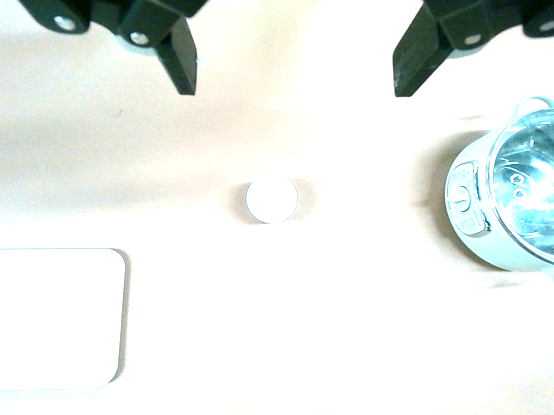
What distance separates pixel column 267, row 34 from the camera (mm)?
670 millimeters
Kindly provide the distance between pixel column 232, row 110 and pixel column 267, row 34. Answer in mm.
178 millimeters
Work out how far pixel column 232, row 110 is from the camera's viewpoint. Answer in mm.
639 millimeters
